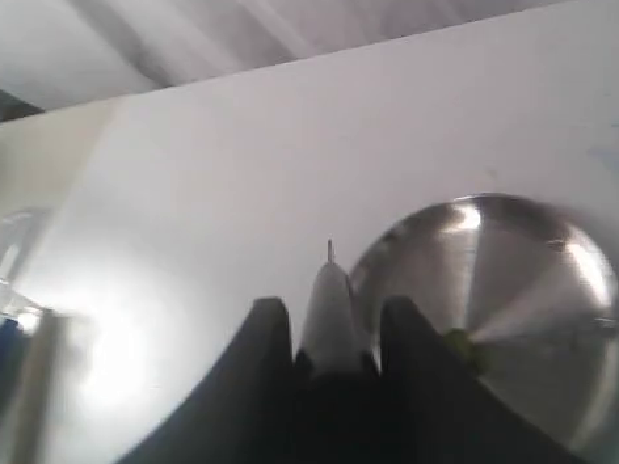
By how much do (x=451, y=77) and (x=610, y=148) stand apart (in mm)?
227

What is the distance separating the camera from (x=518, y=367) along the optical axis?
48.4 cm

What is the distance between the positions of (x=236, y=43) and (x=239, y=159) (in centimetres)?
33.9

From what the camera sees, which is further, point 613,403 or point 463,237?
point 463,237

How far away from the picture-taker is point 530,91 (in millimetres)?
636

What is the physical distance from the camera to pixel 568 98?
600mm

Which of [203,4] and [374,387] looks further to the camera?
[203,4]

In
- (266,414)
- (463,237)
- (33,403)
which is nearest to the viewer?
(266,414)

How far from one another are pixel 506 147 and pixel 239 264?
1.085 ft

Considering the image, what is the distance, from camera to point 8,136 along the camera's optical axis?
5.356ft

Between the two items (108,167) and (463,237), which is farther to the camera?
(108,167)

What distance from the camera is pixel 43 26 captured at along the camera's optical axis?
1.374 meters

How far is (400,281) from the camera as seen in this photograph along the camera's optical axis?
0.595m

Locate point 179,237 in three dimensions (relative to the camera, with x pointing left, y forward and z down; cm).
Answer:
(17.5, 87.4, 0.7)

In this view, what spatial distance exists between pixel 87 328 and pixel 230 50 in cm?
56.0

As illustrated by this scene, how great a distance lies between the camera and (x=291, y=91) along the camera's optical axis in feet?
3.019

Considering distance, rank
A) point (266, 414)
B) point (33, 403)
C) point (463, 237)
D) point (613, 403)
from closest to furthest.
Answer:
point (266, 414)
point (613, 403)
point (463, 237)
point (33, 403)

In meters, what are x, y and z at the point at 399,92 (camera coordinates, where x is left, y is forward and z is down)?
(-0.108, 0.763, -0.167)

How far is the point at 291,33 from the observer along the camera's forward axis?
3.452ft

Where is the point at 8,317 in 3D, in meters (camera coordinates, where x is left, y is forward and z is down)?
(0.434, 0.957, 0.122)

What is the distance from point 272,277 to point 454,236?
219 mm

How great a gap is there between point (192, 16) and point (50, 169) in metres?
0.454

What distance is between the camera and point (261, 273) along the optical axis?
0.727 m
